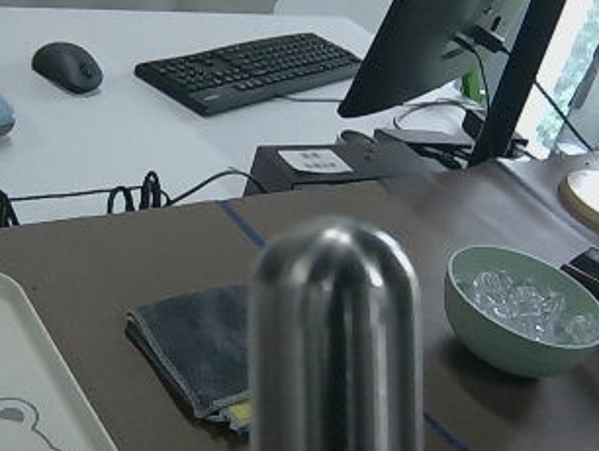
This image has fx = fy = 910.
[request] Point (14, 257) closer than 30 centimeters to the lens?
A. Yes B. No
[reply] B.
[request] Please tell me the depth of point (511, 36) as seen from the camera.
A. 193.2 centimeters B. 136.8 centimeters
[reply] B.
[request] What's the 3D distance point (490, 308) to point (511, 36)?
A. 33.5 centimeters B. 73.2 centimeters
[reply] B.
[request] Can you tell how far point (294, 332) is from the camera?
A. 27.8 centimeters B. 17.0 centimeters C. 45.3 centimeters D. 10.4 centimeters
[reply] D.
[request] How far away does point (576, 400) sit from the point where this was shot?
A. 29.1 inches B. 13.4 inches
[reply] A.
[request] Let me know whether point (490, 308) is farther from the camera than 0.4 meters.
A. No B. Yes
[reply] B.
